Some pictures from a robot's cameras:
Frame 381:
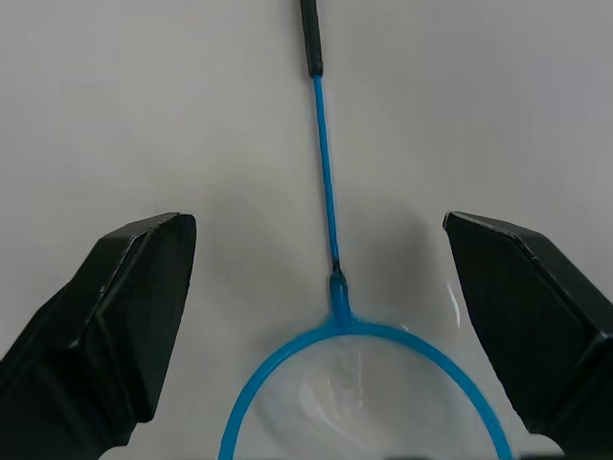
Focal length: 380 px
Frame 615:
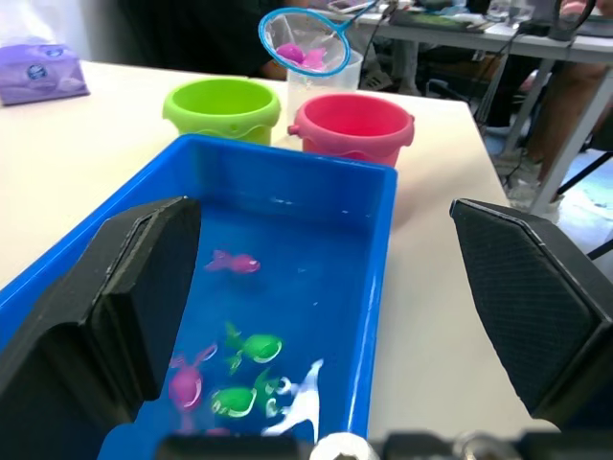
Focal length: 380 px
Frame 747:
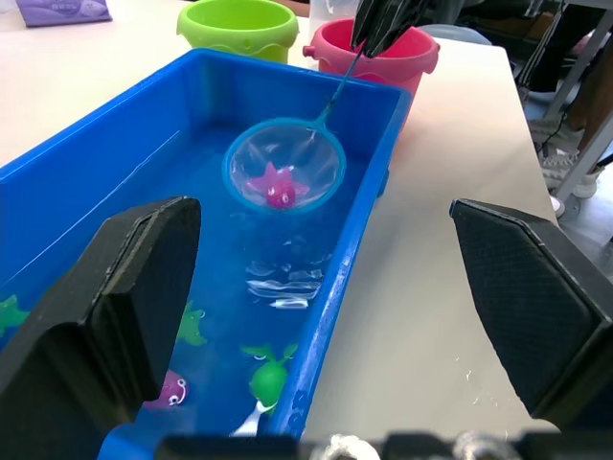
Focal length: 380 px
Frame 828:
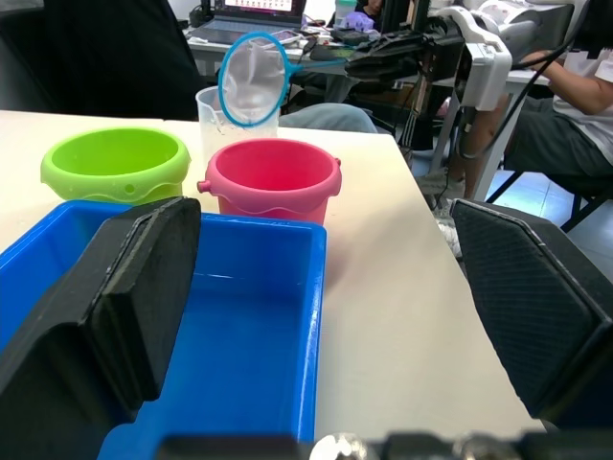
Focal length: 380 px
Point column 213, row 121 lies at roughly 426 mm from the camera.
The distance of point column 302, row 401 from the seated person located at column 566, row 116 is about 1515 mm.
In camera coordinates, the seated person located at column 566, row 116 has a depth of 1286 mm.
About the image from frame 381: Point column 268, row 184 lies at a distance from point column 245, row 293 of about 33 mm.
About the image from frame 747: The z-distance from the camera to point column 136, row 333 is 61 mm.
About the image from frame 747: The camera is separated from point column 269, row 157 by 246 mm.
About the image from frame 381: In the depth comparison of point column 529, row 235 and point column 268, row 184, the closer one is point column 529, row 235.
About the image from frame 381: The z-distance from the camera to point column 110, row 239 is 69 mm.
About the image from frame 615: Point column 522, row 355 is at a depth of 71 mm.
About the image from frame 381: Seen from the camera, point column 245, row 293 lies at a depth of 114 mm.
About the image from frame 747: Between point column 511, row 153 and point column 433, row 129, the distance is 85 mm.
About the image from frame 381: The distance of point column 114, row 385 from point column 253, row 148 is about 75 mm.
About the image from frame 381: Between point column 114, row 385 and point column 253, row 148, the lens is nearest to point column 114, row 385.
